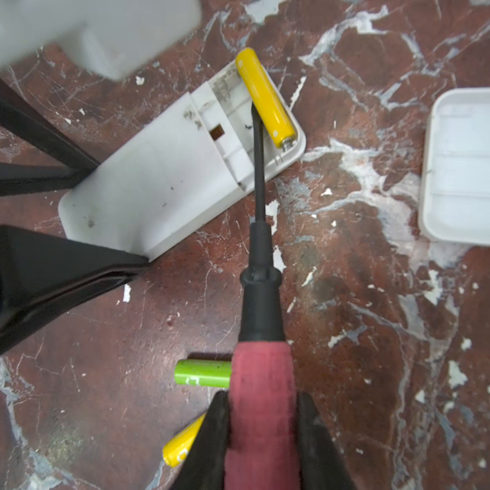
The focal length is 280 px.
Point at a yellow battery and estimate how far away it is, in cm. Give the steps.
Position in the image: (254, 75)
Edges: (242, 50), (289, 146)
Size in the image = sqrt((289 - 242)^2 + (146 - 50)^2) = 107 px
Physical size: about 4.5 cm
Depth = focal length * physical size / size in the image = 280 * 4.5 / 107 = 11.8 cm
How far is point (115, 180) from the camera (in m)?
0.136
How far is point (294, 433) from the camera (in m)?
0.078
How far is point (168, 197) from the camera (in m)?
0.127
